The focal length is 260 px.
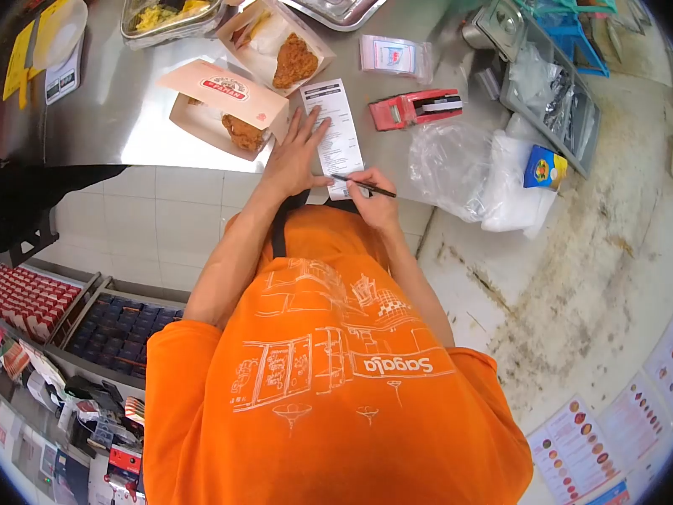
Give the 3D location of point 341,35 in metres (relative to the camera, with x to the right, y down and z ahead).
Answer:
(0.014, -0.511, 0.448)

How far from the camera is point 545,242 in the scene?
0.712 metres

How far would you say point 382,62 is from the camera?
359mm

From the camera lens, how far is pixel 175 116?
311 mm

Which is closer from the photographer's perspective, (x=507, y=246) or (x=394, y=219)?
(x=394, y=219)

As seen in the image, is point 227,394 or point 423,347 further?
point 423,347

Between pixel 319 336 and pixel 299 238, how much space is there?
19.8cm

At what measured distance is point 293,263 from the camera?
1.103 ft

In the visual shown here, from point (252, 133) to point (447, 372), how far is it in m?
0.423

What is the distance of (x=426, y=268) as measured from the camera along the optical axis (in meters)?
1.478

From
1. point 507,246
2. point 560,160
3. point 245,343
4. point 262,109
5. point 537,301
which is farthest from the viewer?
point 507,246

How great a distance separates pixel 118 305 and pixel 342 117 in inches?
65.05

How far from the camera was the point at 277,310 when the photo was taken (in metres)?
0.268

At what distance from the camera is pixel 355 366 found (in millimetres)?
216

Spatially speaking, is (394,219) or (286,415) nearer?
(286,415)

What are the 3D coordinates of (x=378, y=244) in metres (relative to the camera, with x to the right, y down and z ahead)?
(0.080, -0.015, 0.486)

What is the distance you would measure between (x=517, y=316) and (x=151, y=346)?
1.107 metres

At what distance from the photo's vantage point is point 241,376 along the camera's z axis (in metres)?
0.196

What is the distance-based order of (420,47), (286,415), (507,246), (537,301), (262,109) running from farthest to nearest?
(507,246) > (537,301) > (420,47) > (262,109) > (286,415)

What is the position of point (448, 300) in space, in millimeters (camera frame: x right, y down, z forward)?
(600, 256, 1278)

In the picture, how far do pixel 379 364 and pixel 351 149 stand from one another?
0.375m

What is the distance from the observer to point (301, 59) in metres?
0.317

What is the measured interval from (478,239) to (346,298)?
40.31 inches
